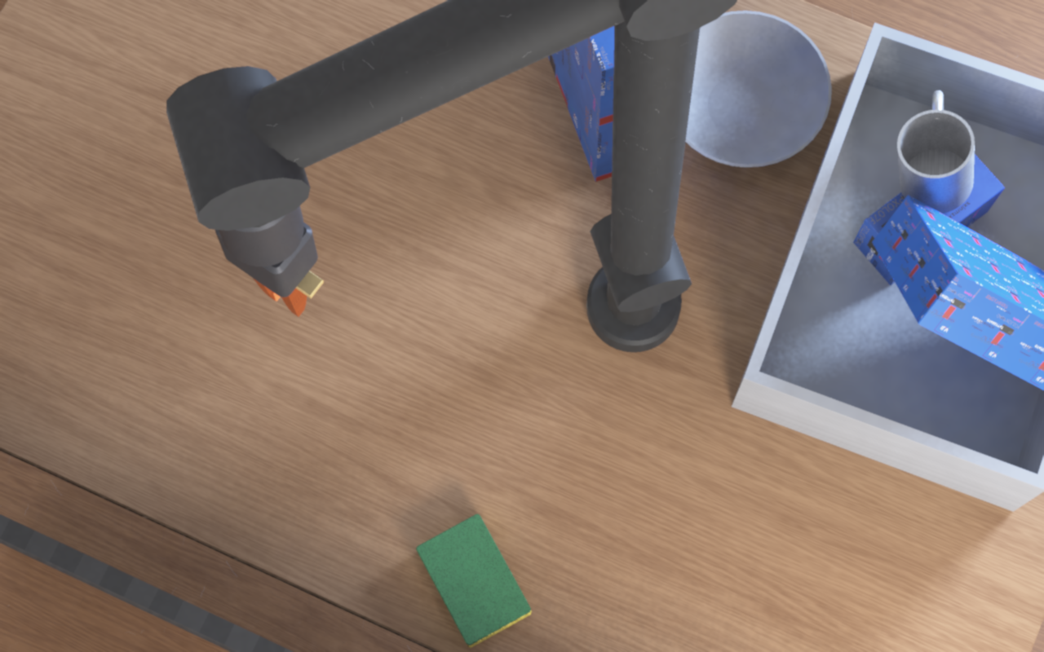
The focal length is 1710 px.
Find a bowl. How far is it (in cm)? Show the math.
Position in the image: (756, 90)
Opposite edges: (752, 166), (771, 14)
Apparent size = sqrt((771 - 752)^2 + (166 - 14)^2) = 153 px
Physical size: about 16.7 cm
Depth = focal length * physical size / apparent size = 1710 * 16.7 / 153 = 186.6 cm
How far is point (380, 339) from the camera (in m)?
1.784
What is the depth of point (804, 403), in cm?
164.1
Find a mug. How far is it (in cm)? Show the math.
Position in the image: (936, 154)
Opposite edges: (935, 91), (935, 209)
Apparent size = 209 - 91 = 118 px
Physical size: about 11.6 cm
Depth = focal length * physical size / apparent size = 1710 * 11.6 / 118 = 168.1 cm
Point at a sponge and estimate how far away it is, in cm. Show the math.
Position in the image: (474, 580)
Opposite edges: (446, 530), (501, 630)
Apparent size = sqrt((501 - 446)^2 + (630 - 530)^2) = 114 px
Physical size: about 11.2 cm
Depth = focal length * physical size / apparent size = 1710 * 11.2 / 114 = 168.0 cm
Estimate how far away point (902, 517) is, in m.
1.721
